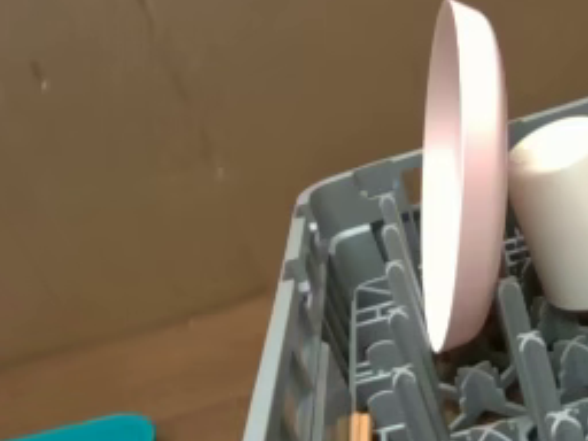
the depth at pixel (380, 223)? around 54.6 cm
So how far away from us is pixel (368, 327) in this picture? around 49.7 cm
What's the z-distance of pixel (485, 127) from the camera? around 30.7 cm
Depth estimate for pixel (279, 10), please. around 57.0 cm
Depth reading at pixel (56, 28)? around 59.4 cm
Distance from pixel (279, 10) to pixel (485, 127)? around 30.1 cm
